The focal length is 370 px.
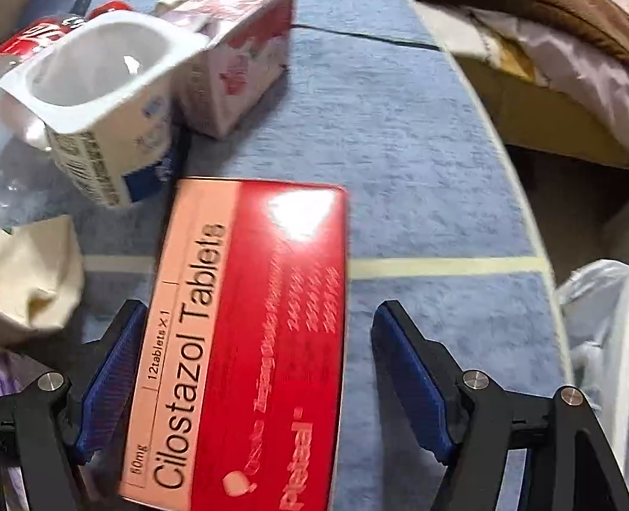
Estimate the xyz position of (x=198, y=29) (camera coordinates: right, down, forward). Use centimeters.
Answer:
(-4.0, -8.2, 11.1)

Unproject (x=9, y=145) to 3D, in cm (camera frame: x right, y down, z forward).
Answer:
(-16.0, -5.5, 13.8)

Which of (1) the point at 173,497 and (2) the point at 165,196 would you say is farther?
(2) the point at 165,196

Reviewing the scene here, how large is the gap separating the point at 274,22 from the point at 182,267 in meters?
0.115

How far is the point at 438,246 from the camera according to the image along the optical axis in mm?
140

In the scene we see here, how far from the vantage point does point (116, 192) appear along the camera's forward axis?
4.83 inches

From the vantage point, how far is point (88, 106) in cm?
8.1

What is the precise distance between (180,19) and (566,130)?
66.4cm

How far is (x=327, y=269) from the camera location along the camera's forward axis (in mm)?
113

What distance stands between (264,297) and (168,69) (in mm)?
75

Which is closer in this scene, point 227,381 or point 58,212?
point 227,381

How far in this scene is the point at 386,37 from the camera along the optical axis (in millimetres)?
204

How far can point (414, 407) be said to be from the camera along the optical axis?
0.087m

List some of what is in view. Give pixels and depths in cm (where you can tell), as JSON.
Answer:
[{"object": "white yogurt cup", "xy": [99, 99]}, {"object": "flat red tablet box", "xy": [243, 348], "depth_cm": 10.0}, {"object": "pink carton", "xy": [237, 56], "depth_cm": 12.9}]

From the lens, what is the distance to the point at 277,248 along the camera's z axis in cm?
11.4

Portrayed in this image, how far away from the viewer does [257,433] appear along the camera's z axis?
9.0 centimetres

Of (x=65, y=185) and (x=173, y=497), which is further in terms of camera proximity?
(x=65, y=185)

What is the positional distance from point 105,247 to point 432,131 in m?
0.157
